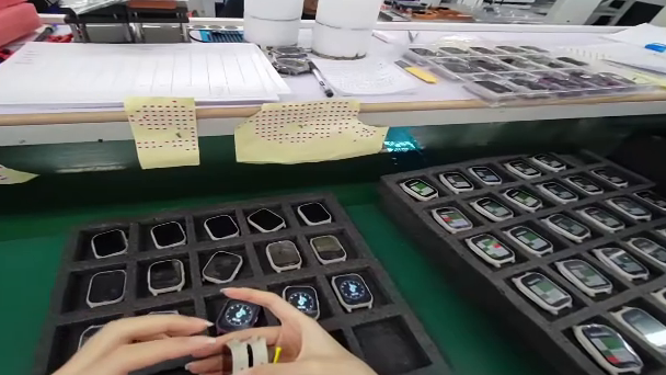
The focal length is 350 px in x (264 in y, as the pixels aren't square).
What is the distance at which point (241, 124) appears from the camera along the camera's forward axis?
0.364 metres

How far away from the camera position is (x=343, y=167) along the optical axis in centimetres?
139.9

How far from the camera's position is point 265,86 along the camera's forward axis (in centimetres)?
37.4

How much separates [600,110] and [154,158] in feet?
1.988

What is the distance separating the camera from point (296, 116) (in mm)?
377

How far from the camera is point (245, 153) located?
407 mm

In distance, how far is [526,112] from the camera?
485mm

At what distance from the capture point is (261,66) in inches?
16.37

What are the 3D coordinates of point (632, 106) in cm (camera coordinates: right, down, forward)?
(42.6, -15.9, 55.2)

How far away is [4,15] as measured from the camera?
35.6 cm

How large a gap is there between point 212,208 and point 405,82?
0.344 meters

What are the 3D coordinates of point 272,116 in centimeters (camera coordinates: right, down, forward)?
(-6.6, -10.3, 36.5)

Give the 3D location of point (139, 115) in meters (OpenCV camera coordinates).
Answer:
(-0.190, -0.094, 0.312)

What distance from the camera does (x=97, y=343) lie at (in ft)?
0.610
